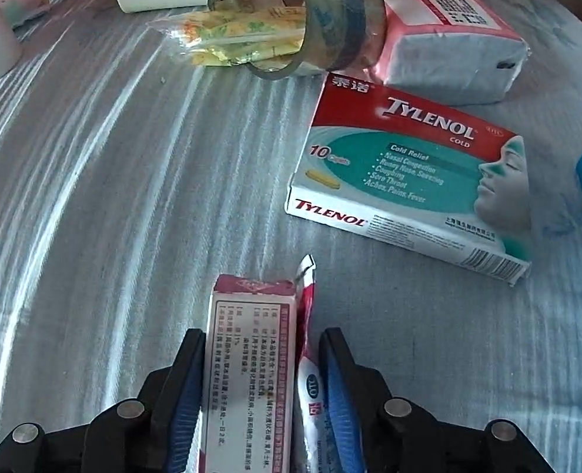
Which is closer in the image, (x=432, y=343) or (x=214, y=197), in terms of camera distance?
(x=432, y=343)

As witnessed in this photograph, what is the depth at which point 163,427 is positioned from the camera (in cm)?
6.8

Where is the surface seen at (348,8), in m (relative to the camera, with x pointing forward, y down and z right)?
(0.121, -0.089, 0.024)

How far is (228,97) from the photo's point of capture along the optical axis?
173 mm

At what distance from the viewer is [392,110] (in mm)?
151

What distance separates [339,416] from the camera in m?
0.086

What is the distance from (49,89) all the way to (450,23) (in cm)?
22.7

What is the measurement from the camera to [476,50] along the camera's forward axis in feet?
0.475

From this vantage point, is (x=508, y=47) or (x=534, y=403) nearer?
(x=534, y=403)

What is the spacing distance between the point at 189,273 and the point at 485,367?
0.125 meters

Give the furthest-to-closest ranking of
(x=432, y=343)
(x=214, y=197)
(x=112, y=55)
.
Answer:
(x=112, y=55) → (x=214, y=197) → (x=432, y=343)

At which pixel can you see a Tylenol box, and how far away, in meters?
(412, 178), 0.136 meters

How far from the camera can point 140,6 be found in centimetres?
19.9

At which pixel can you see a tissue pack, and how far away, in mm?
(441, 20), 137 mm

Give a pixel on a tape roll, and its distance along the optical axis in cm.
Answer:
[318, 13], 11.6 cm

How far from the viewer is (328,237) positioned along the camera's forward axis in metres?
0.144

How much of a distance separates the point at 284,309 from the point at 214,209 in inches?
2.24

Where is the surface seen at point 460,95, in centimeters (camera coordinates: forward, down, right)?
(17.0, -7.6, 9.2)

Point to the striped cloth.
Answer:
(36, 255)

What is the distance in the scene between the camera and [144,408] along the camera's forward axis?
0.072 metres
